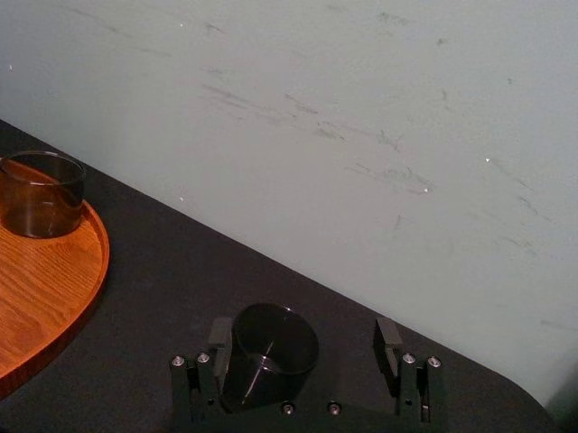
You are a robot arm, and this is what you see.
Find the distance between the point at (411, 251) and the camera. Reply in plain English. The depth of the point at (411, 251) is 0.413 meters.
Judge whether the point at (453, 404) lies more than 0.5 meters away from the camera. Nope
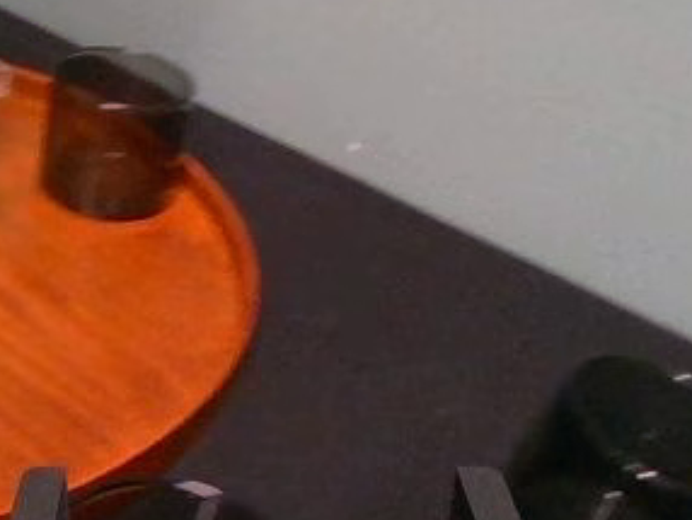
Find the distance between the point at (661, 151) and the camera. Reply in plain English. The depth of the point at (661, 151) is 0.490 meters.
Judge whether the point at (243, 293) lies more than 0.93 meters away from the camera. Nope
